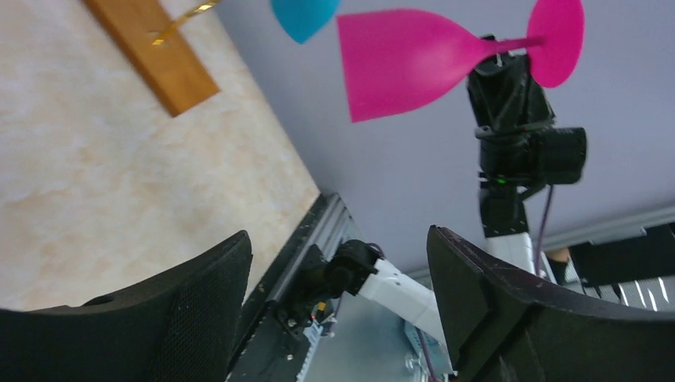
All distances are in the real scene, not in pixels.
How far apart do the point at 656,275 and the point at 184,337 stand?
1037mm

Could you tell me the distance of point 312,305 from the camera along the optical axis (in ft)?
2.039

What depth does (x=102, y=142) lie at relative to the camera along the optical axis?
1.334 feet

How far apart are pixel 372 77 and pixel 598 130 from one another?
2.143 feet

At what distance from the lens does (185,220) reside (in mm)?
472

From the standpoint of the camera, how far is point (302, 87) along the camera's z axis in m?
0.806

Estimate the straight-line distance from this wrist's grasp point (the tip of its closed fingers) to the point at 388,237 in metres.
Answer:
0.800

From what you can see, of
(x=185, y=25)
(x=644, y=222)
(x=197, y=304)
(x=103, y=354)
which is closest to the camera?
(x=103, y=354)

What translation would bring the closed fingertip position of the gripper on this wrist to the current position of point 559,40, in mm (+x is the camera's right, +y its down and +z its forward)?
(162, -131, 105)

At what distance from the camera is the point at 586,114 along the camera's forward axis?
0.670 meters

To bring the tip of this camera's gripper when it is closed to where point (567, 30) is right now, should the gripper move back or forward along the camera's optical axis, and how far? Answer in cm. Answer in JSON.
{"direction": "forward", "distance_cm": 9.6}

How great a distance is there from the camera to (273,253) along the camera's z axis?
0.607 meters

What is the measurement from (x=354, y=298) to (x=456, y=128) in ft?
1.470

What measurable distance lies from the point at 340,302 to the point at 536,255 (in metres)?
0.387

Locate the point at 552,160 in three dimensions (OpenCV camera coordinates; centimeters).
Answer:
(25.2, -3.7, 41.2)

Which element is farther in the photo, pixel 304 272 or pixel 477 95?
pixel 304 272

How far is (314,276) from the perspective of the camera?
0.602 metres

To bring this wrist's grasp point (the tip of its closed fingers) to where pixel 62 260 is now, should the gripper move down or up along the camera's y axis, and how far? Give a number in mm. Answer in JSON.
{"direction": "down", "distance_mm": 49}

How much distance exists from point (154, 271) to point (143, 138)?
0.178 m

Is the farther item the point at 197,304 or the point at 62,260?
the point at 62,260

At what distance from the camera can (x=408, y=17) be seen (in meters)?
0.241

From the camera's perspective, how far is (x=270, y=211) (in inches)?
25.26

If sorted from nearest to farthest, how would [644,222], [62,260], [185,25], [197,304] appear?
[197,304] → [62,260] → [185,25] → [644,222]

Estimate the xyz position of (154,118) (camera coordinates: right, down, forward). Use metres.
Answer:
(-0.267, -0.103, 0.484)

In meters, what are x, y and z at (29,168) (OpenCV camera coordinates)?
(-0.308, -0.022, 0.334)

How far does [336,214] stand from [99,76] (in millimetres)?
558

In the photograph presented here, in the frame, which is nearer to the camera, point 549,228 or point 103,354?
point 103,354
